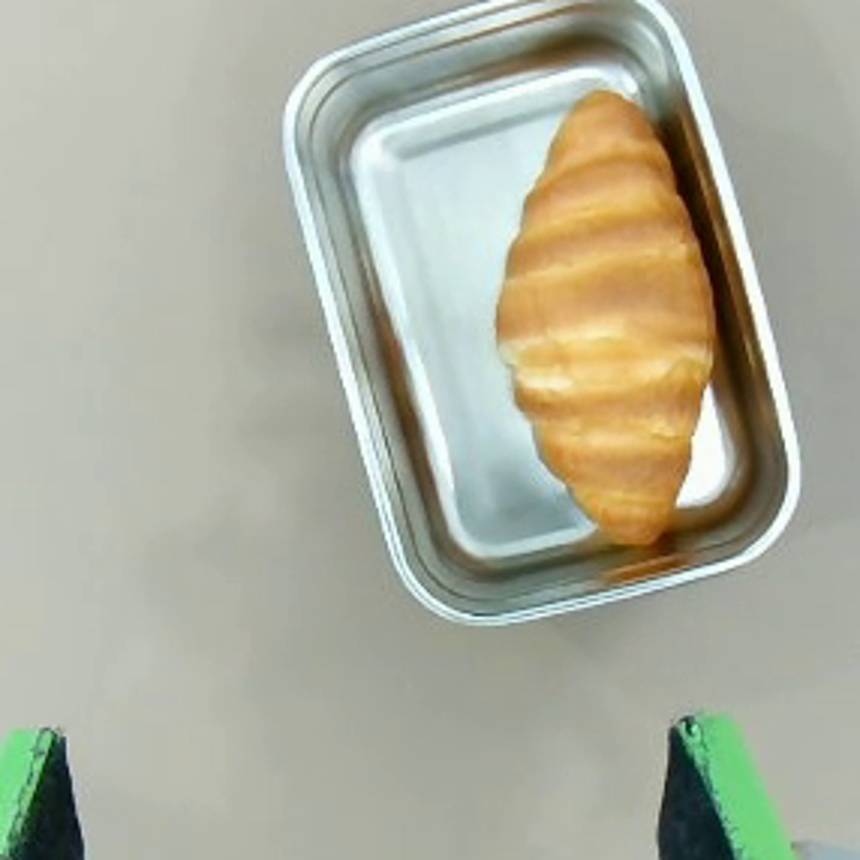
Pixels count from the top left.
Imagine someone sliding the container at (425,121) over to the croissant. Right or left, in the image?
right

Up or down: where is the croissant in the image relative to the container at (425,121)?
down

